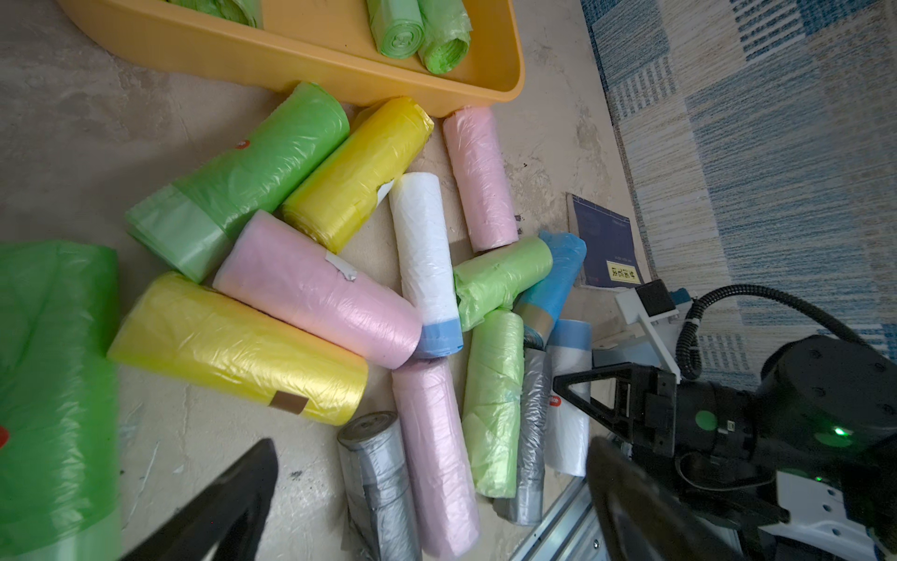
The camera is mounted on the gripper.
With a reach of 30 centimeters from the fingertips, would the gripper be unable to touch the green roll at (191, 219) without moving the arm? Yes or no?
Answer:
no
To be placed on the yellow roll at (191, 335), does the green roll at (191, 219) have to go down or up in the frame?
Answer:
down
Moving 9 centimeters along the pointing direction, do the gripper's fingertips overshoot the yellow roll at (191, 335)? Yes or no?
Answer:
yes
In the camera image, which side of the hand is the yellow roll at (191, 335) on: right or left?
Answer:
left
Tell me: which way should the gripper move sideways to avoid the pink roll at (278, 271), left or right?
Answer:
right
